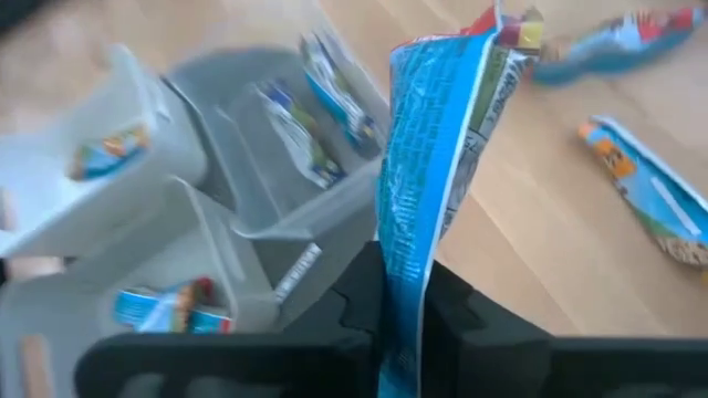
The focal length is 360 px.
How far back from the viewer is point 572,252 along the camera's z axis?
262mm

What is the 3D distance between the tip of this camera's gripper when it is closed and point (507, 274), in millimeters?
198

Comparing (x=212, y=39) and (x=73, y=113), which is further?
(x=212, y=39)

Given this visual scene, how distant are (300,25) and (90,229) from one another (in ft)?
0.981

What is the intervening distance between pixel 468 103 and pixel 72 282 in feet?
1.296

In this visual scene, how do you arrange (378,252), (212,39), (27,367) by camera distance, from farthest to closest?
(212,39), (27,367), (378,252)

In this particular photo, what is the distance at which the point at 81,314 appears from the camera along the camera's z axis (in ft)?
1.111

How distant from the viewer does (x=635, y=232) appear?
0.254 metres

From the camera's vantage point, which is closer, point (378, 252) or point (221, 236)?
point (378, 252)

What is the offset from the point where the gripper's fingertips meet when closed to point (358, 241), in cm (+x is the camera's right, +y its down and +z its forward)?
(-0.6, 2.0, 19.7)

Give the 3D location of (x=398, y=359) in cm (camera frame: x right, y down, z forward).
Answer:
(1.0, 3.6, 7.8)

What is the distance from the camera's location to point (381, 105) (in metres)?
0.330

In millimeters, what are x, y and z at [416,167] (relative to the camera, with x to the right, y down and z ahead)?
(13, -6, 75)

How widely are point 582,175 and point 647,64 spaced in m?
0.106

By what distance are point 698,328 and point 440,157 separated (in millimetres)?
280

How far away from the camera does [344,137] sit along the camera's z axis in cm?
32.2

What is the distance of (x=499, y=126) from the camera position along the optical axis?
302 millimetres

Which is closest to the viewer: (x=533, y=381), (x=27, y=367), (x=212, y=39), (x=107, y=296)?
(x=533, y=381)

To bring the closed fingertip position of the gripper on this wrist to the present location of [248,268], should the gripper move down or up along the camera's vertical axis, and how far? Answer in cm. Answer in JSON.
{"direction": "down", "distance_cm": 4.0}

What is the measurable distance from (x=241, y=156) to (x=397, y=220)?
12.39 inches

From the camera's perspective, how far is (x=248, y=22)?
16.41 inches

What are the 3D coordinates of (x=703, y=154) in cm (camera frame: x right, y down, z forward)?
(25.4, -3.1, 25.5)

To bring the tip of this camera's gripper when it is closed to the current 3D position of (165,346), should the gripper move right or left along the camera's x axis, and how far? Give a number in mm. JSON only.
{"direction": "left", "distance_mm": 28}

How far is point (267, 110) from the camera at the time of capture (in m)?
0.341

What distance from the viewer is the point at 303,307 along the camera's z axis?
0.997 feet

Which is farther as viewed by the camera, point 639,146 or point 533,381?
point 639,146

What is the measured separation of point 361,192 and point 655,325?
0.758 feet
